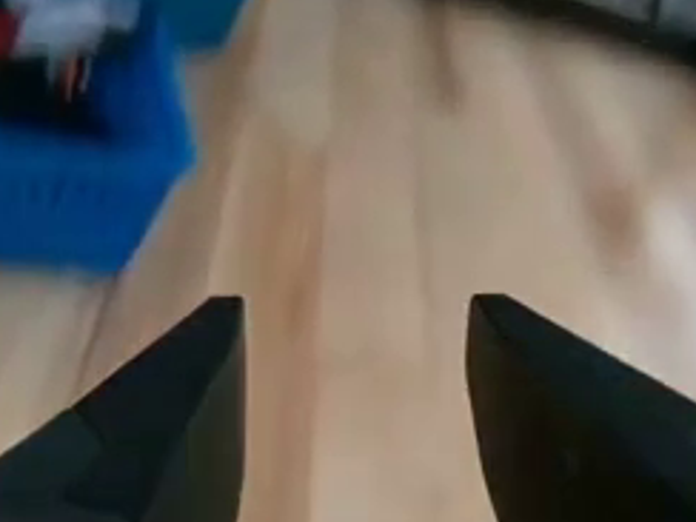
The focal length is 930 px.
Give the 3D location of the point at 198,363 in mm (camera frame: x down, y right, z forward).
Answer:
(9, -14, 85)

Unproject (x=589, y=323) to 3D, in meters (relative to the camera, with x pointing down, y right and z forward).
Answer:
(0.026, 0.102, 0.408)

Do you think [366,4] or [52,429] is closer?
[52,429]

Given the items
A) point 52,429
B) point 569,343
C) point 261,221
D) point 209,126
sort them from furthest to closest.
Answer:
1. point 209,126
2. point 261,221
3. point 569,343
4. point 52,429

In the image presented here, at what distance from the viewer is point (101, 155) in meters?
0.28

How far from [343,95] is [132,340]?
250mm

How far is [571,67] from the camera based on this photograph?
0.69 metres

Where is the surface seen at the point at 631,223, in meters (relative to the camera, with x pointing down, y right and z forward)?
(-0.021, 0.149, 0.501)

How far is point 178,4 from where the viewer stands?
46.8cm

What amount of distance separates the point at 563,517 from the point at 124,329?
0.24m

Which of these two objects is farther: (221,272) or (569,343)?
(221,272)

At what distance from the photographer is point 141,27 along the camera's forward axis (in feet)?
1.26

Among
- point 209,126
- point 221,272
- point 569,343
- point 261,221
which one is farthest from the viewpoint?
point 209,126

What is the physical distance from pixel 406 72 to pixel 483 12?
184mm

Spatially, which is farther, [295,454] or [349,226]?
[349,226]

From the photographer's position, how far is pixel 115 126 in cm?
36.6

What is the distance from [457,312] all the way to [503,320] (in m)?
0.29

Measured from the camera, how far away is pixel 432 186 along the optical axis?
46.3cm

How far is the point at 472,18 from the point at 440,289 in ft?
1.21

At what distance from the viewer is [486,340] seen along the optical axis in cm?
10.1

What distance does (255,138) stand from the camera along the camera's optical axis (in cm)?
44.3

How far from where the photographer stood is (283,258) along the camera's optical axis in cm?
37.2

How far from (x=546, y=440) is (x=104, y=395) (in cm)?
3.9
